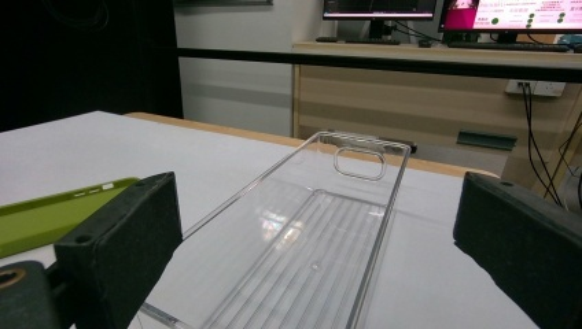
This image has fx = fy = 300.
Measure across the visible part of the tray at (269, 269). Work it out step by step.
Physical size ≈ 10.1 cm
Edges: (209, 215), (377, 260)
Apparent size = √((377 - 209)² + (260 - 215)²) = 174 px
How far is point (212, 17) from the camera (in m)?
1.557
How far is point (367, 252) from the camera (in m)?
0.256
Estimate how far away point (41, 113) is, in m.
1.239
